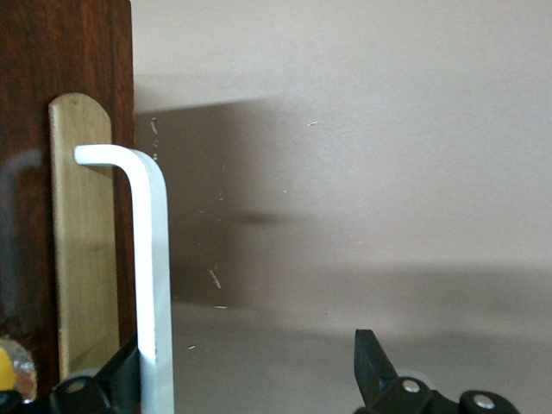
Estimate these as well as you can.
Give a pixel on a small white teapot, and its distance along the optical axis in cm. not visible
